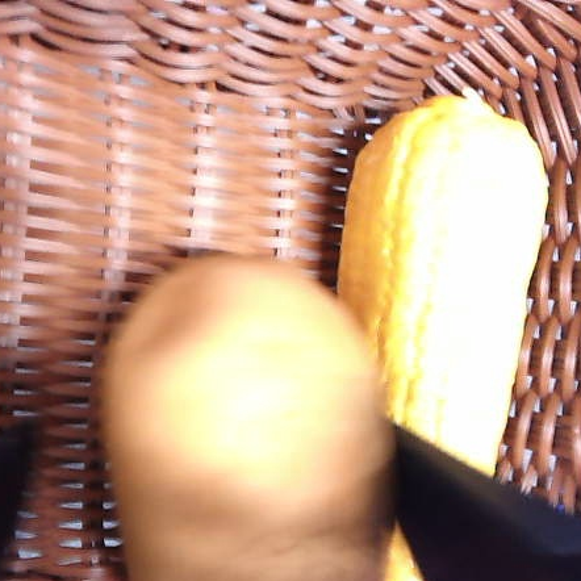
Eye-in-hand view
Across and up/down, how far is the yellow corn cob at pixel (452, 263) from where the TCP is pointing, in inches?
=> right: 2.0 inches and up: 1.5 inches
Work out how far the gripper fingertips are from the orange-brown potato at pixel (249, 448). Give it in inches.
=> 1.5 inches
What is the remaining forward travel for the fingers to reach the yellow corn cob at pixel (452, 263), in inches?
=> 0.2 inches
